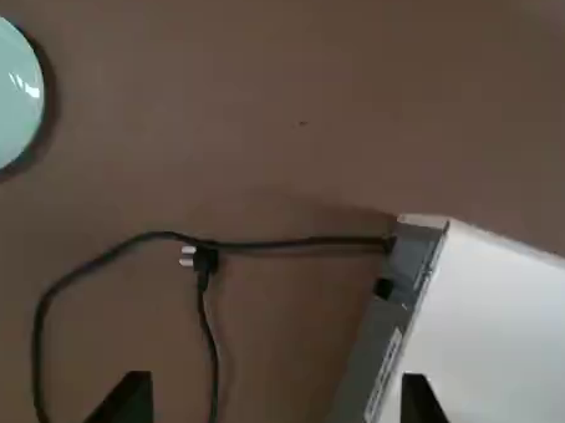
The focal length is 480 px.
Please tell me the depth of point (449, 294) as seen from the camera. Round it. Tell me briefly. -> Somewhere near 31 cm.
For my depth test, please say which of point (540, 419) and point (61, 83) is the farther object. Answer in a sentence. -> It's point (61, 83).
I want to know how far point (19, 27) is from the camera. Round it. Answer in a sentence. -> It's about 55 cm away.
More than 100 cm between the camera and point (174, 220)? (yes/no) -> no
